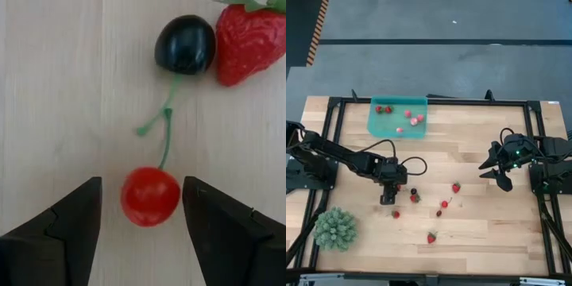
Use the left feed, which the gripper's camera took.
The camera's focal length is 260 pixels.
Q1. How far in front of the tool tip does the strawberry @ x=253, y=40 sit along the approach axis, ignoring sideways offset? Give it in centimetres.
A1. 1.3 centimetres

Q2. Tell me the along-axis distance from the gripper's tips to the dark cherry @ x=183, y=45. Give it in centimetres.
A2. 1.9 centimetres

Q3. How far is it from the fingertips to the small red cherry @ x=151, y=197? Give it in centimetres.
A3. 0.6 centimetres

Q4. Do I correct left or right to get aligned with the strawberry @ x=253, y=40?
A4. right

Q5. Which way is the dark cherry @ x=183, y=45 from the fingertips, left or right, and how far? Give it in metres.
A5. 0.016 metres to the right

